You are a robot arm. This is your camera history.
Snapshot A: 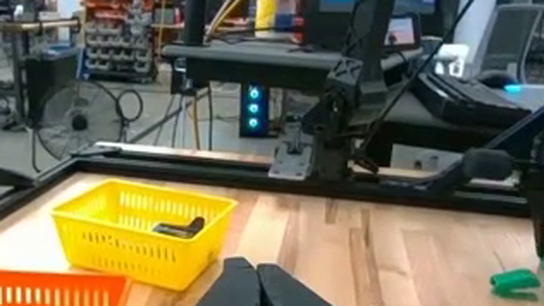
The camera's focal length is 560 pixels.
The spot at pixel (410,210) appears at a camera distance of 0.765m.
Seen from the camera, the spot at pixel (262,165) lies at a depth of 0.855m.
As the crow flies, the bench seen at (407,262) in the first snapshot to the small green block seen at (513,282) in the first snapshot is 0.106m.
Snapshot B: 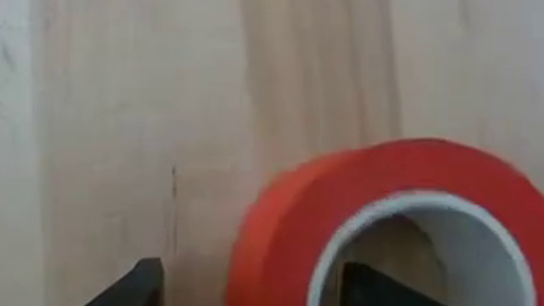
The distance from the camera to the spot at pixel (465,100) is 0.141m.
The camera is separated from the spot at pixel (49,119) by 0.110m.
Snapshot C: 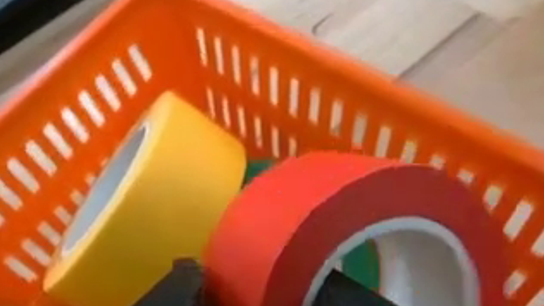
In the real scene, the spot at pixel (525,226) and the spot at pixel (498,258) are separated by 0.021m, point to point.
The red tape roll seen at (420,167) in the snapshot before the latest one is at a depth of 0.103m.
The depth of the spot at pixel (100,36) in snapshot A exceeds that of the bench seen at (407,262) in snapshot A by 3.442m.
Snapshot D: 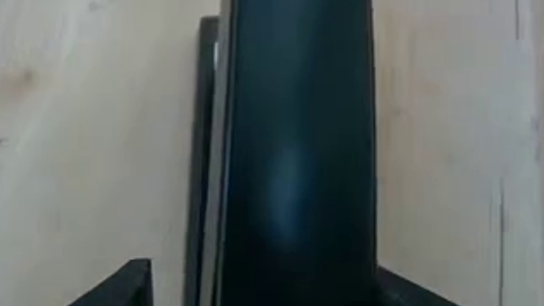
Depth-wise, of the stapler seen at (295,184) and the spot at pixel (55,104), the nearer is the stapler seen at (295,184).
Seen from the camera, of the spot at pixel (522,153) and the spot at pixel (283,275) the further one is the spot at pixel (522,153).
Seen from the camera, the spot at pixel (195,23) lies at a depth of 0.165m.
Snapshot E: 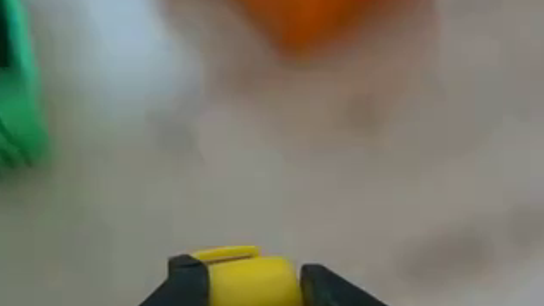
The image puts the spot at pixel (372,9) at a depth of 0.266m.
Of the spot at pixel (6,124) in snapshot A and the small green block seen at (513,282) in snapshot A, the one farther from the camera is the spot at pixel (6,124) in snapshot A.
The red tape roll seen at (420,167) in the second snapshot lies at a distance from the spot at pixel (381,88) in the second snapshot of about 0.036m.
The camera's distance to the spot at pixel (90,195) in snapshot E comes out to 0.217m.
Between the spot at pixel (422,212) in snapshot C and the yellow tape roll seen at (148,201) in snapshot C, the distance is 0.060m.
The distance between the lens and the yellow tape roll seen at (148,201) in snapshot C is 0.127m.
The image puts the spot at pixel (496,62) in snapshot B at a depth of 0.144m.
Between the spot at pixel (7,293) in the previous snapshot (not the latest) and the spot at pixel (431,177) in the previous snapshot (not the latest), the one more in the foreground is the spot at pixel (7,293) in the previous snapshot (not the latest).
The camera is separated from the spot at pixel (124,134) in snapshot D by 0.144m.
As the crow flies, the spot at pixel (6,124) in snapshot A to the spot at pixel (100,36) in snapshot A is 0.964m.
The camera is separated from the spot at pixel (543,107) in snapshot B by 0.147m.
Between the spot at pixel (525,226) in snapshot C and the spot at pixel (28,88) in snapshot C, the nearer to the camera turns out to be the spot at pixel (525,226) in snapshot C.
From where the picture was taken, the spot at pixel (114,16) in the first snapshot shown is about 4.057m away.
